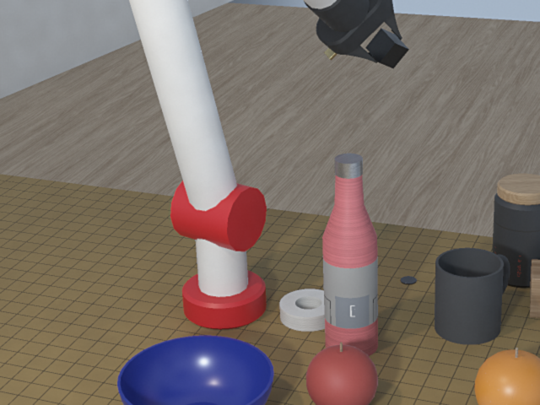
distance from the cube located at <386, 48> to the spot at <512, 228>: 1.1ft
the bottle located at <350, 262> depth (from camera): 4.1ft
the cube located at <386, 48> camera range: 5.2ft
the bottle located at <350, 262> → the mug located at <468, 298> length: 0.5ft
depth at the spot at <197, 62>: 4.0ft
